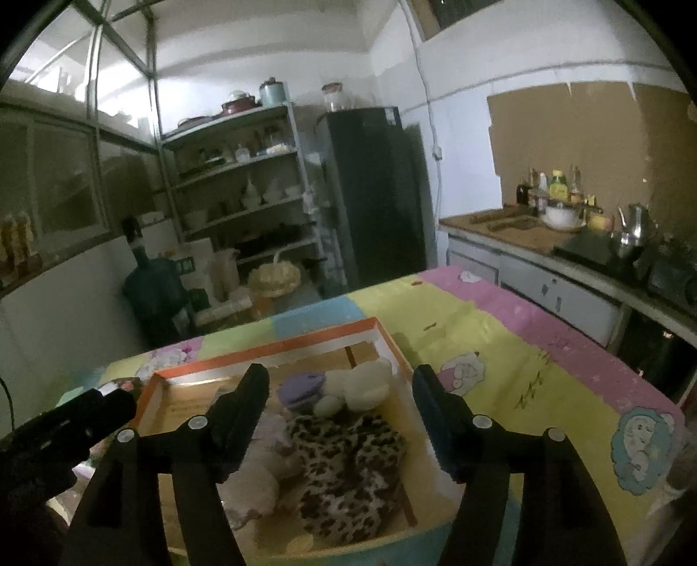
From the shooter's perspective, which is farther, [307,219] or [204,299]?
[307,219]

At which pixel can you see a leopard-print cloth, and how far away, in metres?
(344, 462), 0.150 metres

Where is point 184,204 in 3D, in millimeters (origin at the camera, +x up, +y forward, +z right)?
(742, 1783, -1274)

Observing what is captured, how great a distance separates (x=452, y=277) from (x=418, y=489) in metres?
0.365

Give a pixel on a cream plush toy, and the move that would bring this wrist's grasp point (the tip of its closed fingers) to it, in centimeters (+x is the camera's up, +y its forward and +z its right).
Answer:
[364, 385], offset (-3.2, 6.9, 1.5)

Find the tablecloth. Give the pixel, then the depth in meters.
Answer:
(523, 357), 0.230 meters

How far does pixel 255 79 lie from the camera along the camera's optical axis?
1654 mm

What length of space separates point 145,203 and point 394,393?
6.362ft

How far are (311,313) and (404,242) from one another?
176.2 centimetres

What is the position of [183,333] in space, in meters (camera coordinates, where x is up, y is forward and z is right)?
(-0.143, 0.916, -0.630)

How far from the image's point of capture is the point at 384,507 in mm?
126

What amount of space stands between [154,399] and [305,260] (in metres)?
1.874

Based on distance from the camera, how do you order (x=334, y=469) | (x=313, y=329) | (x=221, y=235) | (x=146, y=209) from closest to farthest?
1. (x=334, y=469)
2. (x=313, y=329)
3. (x=146, y=209)
4. (x=221, y=235)

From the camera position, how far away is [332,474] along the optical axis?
0.138 metres

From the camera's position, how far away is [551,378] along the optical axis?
0.191 metres

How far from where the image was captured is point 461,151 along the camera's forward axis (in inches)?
57.02

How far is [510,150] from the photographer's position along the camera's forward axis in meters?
1.064

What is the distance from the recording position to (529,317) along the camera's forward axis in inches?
11.20

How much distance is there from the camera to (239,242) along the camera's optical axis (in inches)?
73.77

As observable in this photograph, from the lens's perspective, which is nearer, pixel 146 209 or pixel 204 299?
pixel 204 299
